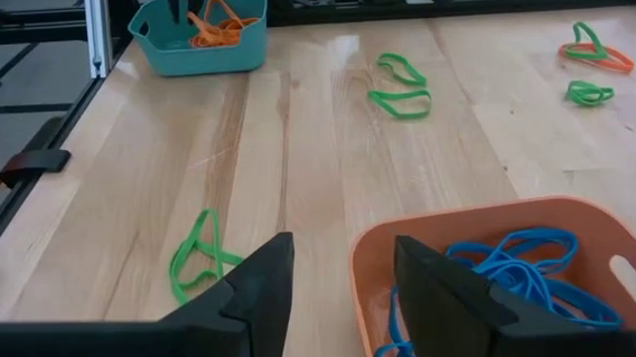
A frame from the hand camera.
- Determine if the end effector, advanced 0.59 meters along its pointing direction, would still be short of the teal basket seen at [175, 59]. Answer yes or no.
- No
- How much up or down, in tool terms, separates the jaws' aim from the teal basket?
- 0.045 meters up
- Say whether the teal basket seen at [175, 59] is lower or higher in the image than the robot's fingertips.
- Higher
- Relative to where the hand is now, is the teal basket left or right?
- Left
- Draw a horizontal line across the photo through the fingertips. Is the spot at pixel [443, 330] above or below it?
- Below
